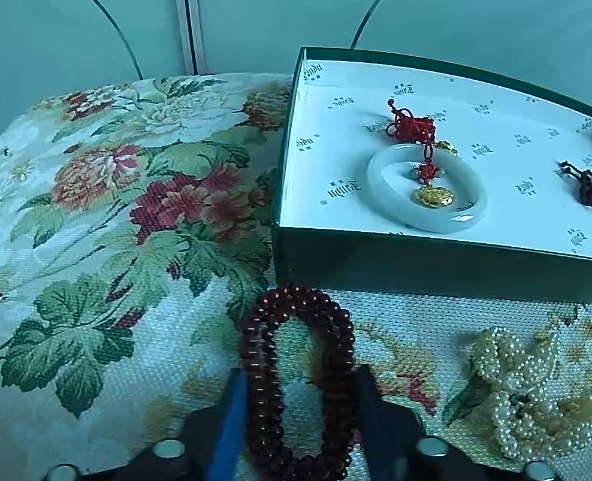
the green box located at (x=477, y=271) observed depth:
0.134 meters
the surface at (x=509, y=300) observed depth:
0.149 meters
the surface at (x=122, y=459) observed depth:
0.102 meters
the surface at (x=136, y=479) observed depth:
0.059 meters
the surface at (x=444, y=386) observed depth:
0.123 meters
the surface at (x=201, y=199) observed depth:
0.192 meters
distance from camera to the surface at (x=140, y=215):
0.185 meters
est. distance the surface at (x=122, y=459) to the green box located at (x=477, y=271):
0.153 meters
